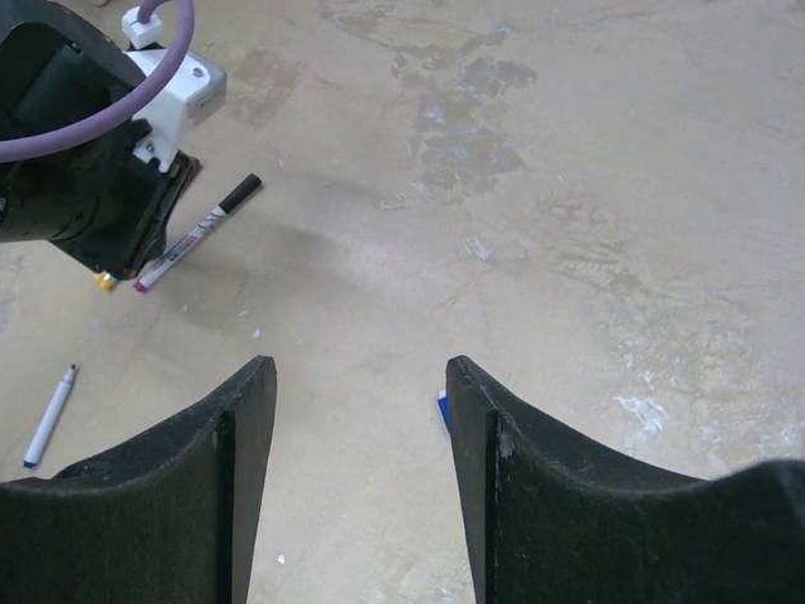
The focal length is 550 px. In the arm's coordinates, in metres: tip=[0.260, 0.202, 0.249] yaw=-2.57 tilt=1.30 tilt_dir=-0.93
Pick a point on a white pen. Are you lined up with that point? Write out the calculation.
White pen: pixel (32, 458)
Spot straight below the gripper: (449, 467)
Offset right in the picture ≈ -0.327 m
Offset up in the picture ≈ 0.013 m
Picture right, in the arm's axes = (cos(yaw), sin(yaw)) = (cos(-2.57), sin(-2.57)) = (-0.841, -0.541)
Picture up, in the arm's axes = (-sin(yaw), cos(yaw)) = (0.541, -0.841)
Move = offset right × picture right + offset up × picture up = -0.327 × (-0.841, -0.541) + 0.013 × (0.541, -0.841) = (0.282, 0.166) m
Target = tip + move = (0.260, 0.202) + (0.282, 0.166) = (0.542, 0.368) m
Distance to move = √(0.282² + 0.166²) = 0.327 m
Lined up (within 0.02 m)? 0.327 ≥ 0.02, so no
